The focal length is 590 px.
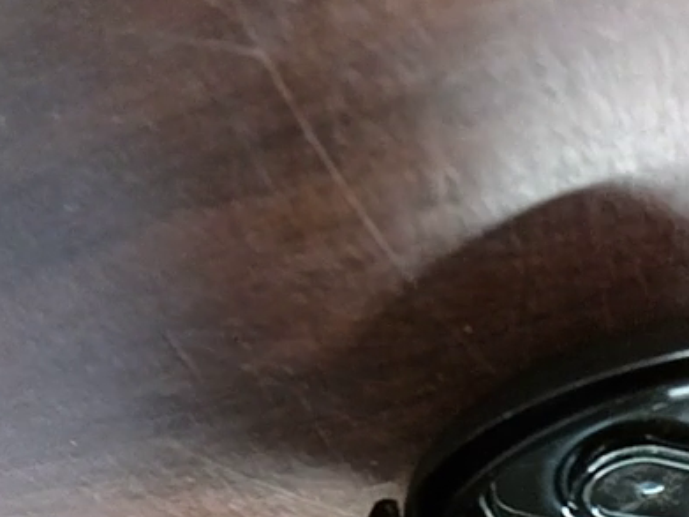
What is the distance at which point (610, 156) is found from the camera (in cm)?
7.1

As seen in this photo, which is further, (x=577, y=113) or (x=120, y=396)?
(x=120, y=396)

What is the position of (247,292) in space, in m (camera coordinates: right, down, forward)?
(-0.013, 0.005, 0.081)

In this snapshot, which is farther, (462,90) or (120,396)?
(120,396)

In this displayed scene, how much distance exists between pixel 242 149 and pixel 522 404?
5.1 centimetres

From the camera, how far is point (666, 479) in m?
0.093

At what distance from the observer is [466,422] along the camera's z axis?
0.275ft

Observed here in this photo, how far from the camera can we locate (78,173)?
7.2 centimetres

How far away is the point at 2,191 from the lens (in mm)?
73

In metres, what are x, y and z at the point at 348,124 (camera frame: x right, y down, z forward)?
(0.000, -0.016, 0.069)

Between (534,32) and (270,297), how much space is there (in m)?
0.049

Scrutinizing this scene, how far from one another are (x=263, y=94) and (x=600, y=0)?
0.135 feet

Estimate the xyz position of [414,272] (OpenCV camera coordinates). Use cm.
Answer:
(1.0, 0.2, 8.0)

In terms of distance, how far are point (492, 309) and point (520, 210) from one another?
16 mm

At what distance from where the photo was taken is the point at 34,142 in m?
0.069

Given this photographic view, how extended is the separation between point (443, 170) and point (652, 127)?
0.029 meters

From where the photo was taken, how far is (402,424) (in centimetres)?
9.6

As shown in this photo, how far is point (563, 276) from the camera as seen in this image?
0.266 ft

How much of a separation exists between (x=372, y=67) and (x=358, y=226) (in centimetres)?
2.1

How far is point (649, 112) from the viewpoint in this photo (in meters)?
0.068
